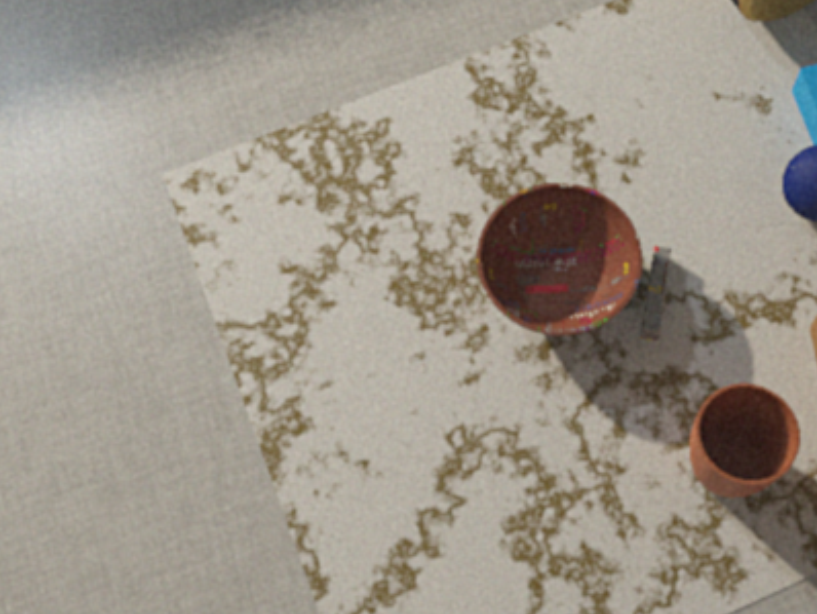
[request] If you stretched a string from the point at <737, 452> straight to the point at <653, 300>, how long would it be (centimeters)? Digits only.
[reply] 9
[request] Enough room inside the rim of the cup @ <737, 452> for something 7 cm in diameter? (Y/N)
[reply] N.
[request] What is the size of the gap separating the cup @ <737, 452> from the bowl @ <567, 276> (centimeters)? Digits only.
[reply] 6
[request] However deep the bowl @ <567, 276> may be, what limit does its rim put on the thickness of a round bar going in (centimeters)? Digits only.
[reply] 8
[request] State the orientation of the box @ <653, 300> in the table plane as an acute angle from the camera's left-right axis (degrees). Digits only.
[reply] 78
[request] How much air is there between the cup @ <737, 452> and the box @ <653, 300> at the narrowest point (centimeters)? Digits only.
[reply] 5
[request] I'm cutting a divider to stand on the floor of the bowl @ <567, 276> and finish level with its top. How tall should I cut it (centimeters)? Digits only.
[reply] 3
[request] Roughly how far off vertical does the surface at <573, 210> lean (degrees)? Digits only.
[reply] 31
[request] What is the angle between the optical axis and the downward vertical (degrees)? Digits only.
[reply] 22
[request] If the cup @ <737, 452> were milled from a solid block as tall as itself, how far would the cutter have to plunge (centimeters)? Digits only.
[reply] 6
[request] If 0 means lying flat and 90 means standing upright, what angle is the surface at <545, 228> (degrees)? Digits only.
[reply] 50
